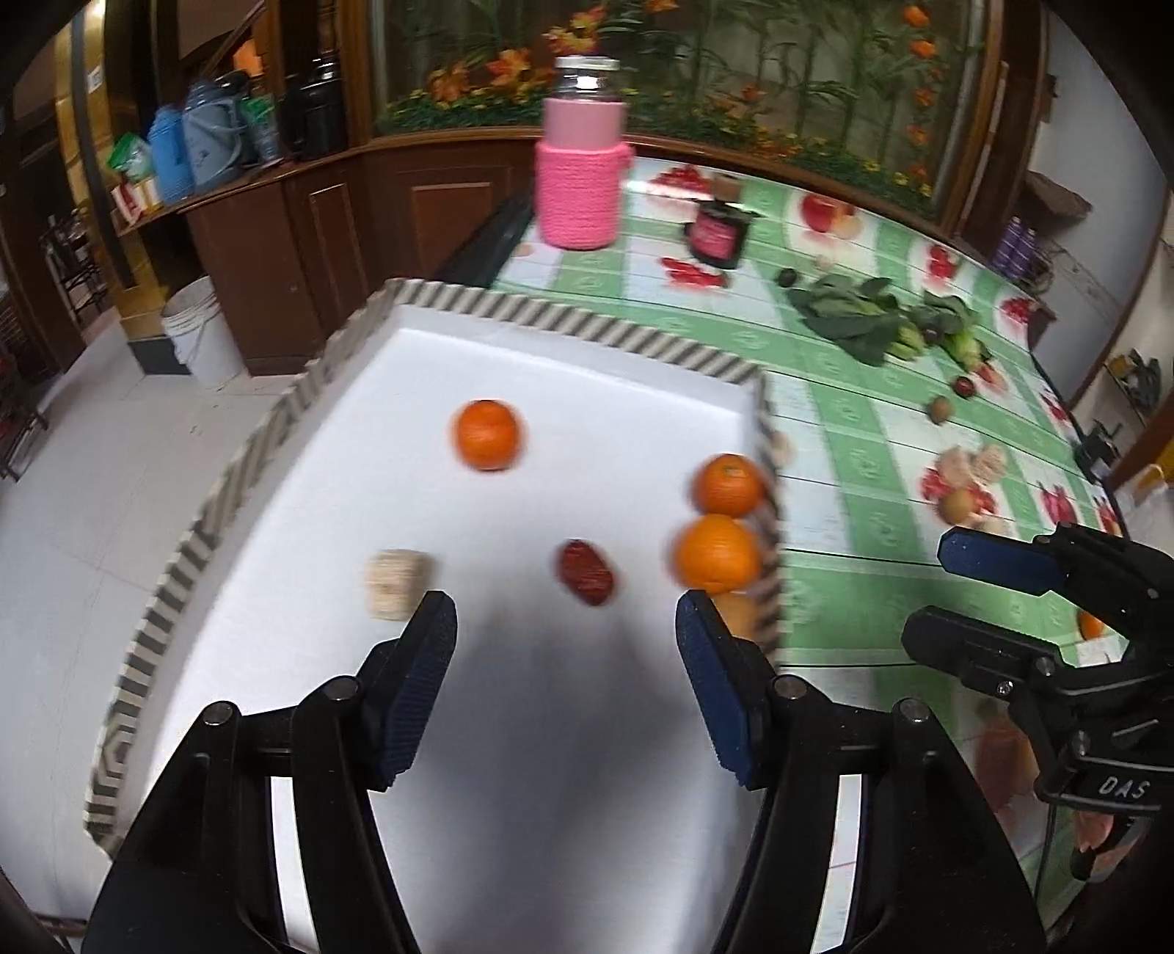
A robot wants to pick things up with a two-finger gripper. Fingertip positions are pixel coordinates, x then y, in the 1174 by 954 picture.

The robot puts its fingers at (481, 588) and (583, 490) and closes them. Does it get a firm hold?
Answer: No

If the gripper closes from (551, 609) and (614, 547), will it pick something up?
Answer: Yes

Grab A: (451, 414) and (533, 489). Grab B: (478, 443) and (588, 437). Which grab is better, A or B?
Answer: A

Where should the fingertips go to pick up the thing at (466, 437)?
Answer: [[431, 451], [544, 446]]

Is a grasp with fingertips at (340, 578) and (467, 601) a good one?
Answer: Yes

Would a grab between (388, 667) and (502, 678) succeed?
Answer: No

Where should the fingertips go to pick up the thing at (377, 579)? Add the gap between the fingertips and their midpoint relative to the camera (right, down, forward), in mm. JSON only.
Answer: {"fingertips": [[349, 625], [450, 566]], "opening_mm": 47, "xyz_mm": [-64, 43, 161]}

